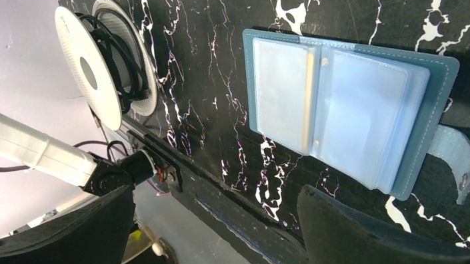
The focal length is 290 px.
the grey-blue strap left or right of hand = Right
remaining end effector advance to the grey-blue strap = 0.03 m
